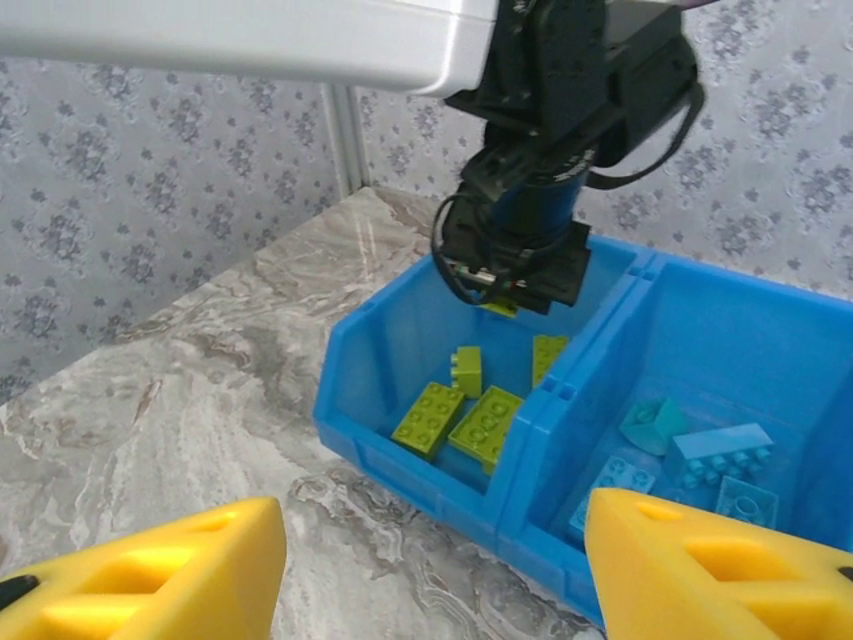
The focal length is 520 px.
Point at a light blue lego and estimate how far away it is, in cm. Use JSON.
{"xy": [736, 452], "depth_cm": 34.5}
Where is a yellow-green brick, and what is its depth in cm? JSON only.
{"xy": [421, 432], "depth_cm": 38.7}
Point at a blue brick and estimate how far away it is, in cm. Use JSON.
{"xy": [741, 500], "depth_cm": 32.8}
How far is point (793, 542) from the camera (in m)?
0.07
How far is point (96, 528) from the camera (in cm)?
37.2
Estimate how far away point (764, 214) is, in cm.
52.7
